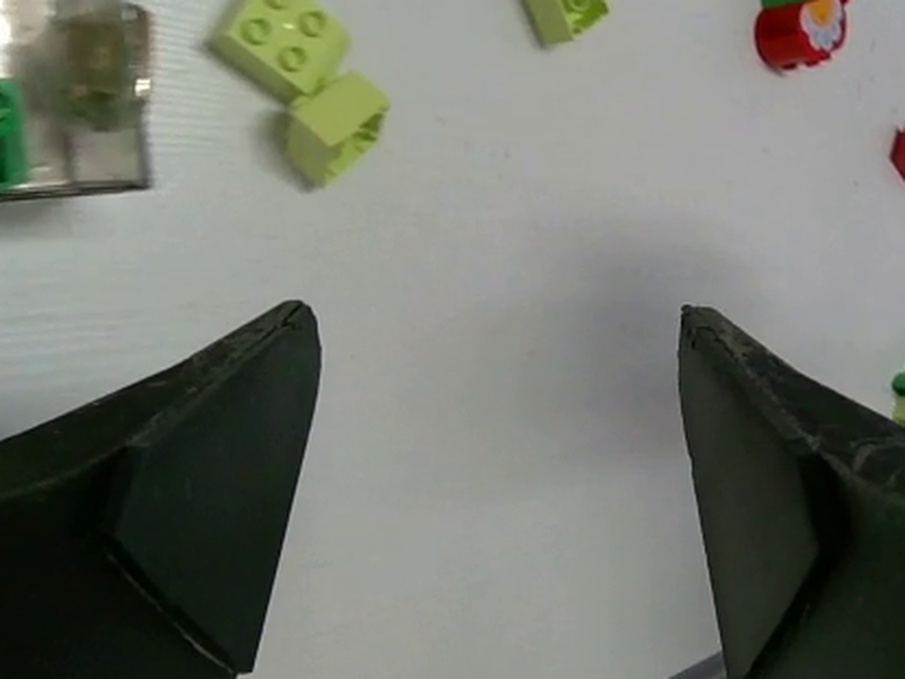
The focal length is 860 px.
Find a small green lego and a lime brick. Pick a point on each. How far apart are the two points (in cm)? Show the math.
Small green lego: at (564, 1), depth ~ 40.3 cm
Lime brick: at (336, 122), depth ~ 30.6 cm
Gap in the image plane ~ 11.1 cm
Depth gap = 40.3 - 30.6 = 9.7 cm
Distance = sqrt(gap in the image plane**2 + depth gap**2) = sqrt(11.1**2 + 9.7**2) = 14.7 cm
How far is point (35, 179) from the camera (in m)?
0.269
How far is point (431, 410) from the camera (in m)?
0.376
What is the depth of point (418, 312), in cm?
37.1
